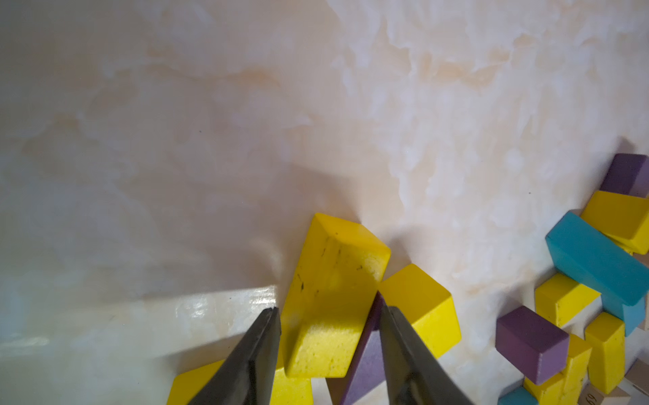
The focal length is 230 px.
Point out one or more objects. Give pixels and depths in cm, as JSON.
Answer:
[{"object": "yellow block", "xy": [333, 280], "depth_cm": 8.7}, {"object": "purple wedge", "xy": [365, 350], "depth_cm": 9.6}]

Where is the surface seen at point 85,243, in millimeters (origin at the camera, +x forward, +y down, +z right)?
(84, 17, -89)

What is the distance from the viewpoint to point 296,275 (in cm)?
10.9

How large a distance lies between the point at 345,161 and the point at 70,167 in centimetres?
10.2

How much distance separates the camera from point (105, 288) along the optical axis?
0.089 meters

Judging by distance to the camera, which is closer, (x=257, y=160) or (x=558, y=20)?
(x=257, y=160)

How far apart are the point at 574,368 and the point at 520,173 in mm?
192

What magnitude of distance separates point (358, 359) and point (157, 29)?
0.139m

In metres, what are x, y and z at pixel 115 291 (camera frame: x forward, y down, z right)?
(0.090, 0.036, -0.084)

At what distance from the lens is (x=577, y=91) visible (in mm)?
147

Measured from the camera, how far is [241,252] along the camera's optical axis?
0.102 metres

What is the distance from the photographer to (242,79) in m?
0.087

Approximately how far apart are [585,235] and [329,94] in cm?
21.3

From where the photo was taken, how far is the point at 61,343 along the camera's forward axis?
0.088 metres

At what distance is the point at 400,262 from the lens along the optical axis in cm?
13.3

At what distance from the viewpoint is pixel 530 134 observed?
142mm

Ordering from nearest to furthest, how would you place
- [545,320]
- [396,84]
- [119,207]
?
[119,207], [396,84], [545,320]

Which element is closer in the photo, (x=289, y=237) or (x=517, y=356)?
(x=289, y=237)
